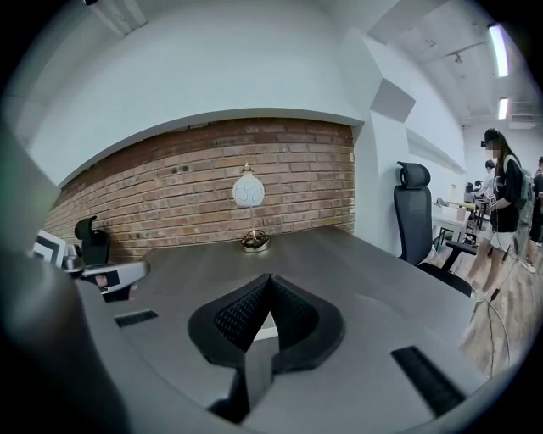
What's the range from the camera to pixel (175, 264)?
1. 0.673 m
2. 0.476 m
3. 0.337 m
2.
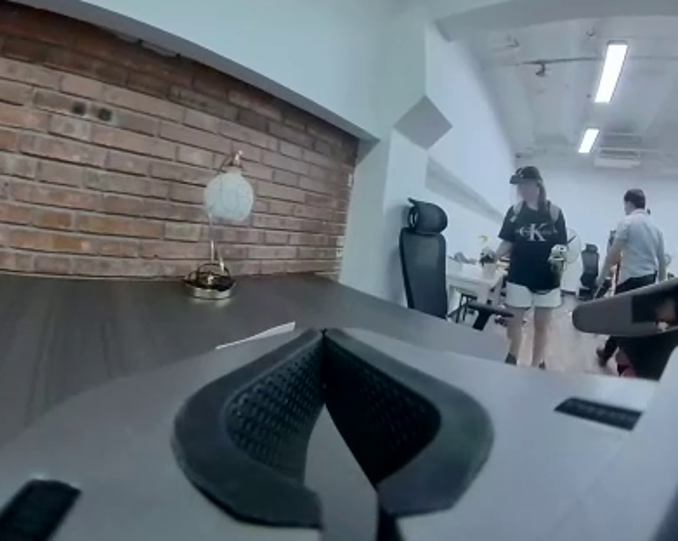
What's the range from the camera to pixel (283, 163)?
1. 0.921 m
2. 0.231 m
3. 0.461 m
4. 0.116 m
1.
